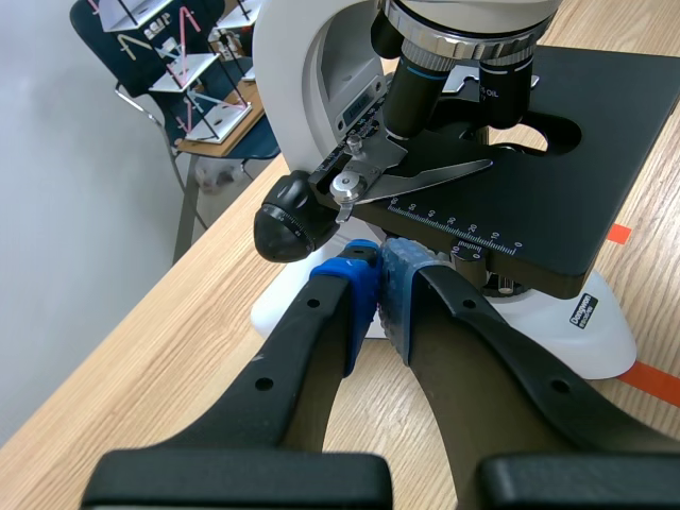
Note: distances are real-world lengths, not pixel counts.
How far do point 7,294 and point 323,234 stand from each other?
1.026 metres

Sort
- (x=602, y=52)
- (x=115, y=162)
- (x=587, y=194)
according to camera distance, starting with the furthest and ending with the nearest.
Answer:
1. (x=115, y=162)
2. (x=602, y=52)
3. (x=587, y=194)

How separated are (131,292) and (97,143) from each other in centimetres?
45.4

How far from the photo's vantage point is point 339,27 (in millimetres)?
222

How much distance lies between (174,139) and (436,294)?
4.208 ft

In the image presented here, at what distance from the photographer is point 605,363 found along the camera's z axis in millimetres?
271

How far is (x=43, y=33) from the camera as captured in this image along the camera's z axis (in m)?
1.066

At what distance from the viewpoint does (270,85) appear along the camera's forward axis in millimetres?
229

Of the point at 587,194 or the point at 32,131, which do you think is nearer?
the point at 587,194

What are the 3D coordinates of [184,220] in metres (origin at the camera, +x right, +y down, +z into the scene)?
(-0.602, -0.159, 1.578)

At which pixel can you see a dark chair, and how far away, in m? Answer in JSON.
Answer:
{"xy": [159, 65], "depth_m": 1.091}

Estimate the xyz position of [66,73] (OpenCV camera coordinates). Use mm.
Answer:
(-754, -514, 1125)

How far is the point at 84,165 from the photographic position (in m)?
1.168

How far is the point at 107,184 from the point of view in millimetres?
1243

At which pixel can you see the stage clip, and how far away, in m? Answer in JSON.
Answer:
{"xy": [426, 176], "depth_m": 0.195}

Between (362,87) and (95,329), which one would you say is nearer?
(362,87)

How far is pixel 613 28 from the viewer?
1.663ft

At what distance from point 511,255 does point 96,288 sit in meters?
1.268

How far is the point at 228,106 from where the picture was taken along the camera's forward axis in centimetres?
122.1
